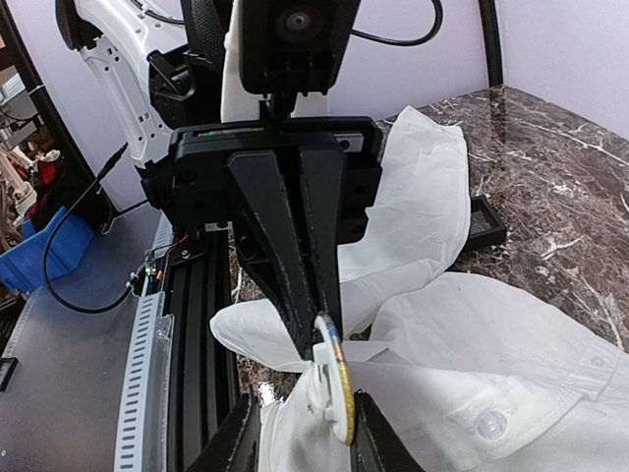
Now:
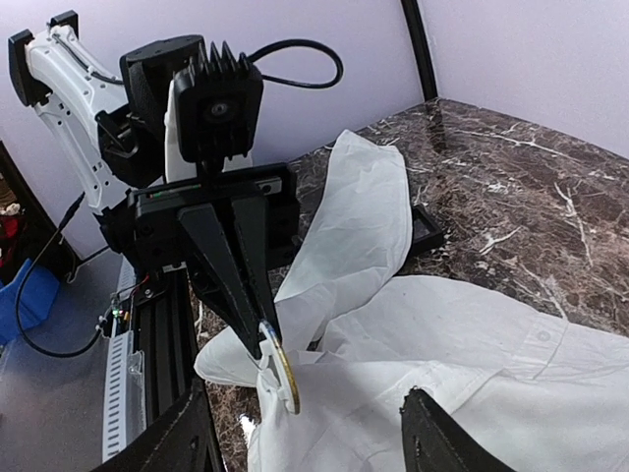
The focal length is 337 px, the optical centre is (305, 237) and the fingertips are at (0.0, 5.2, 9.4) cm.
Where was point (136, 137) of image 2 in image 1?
[193, 77]
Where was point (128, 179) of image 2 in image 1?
[178, 124]
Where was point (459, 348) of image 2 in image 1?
[513, 357]
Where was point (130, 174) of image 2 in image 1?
[181, 119]
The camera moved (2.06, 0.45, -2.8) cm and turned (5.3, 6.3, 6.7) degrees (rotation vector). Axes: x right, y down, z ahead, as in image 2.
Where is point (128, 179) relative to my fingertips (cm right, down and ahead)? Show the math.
Match in image 1: (178, 124)
Lens distortion: too large to triangulate
Depth: about 26.8 cm
Right of the camera: about -15.8 cm
Down from the camera: about -5.1 cm
Offset = (right, down, depth) - fingertips = (-15.8, -5.1, 26.8) - (0.0, 5.2, 9.4) = (-15.8, -10.3, 17.4) cm
Between the fingers? no
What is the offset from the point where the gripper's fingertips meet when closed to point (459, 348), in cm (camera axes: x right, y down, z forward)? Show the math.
Match in image 1: (513, 357)
Lens distortion: too large to triangulate
Depth: about 26.8 cm
Right of the camera: about 13.7 cm
Down from the camera: about 9.9 cm
Offset = (right, down, depth) - fingertips = (13.7, 9.9, 26.8) - (0.0, 5.2, 9.4) = (13.7, 4.7, 17.4) cm
Between the fingers? no
